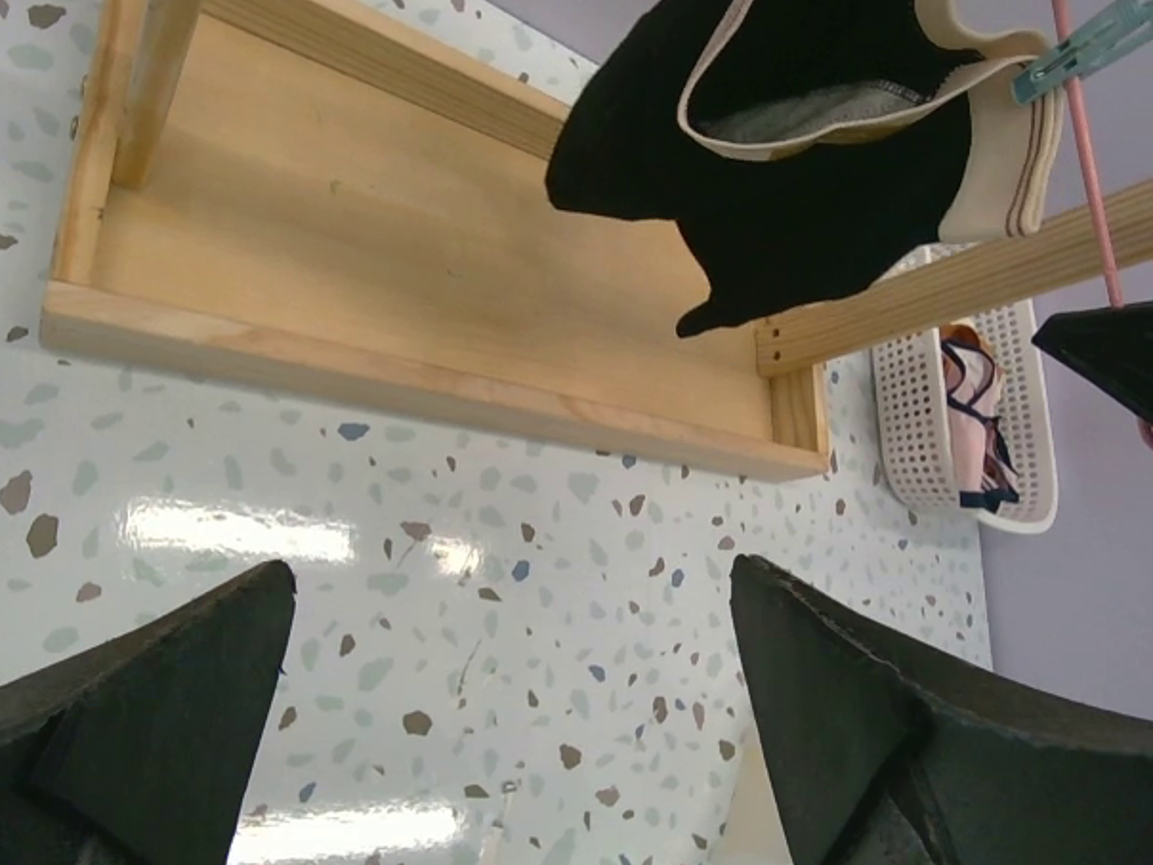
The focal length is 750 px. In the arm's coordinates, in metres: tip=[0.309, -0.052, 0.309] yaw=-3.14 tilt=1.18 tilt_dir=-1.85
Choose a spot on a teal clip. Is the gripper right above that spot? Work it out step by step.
Teal clip: pixel (1121, 27)
Spot straight below the gripper: (211, 607)
Gap right in the image ≈ 0.197 m
Gap up in the image ≈ 0.186 m
Image right, in the arm's axes = (cos(yaw), sin(yaw)) = (cos(-3.14), sin(-3.14)) = (-1.000, -0.002)
Image up, in the arm's axes = (-sin(yaw), cos(yaw)) = (0.002, -1.000)
Move = gap right · image right + gap up · image up = 0.197 · (-1.000, -0.002) + 0.186 · (0.002, -1.000) = (-0.197, -0.186) m
Target = tip + move = (0.309, -0.052) + (-0.197, -0.186) = (0.112, -0.238) m
Length of the move = √((-0.197)² + (-0.186)²) = 0.271 m
Lined up (within 0.02 m)? 0.271 ≥ 0.02, so no
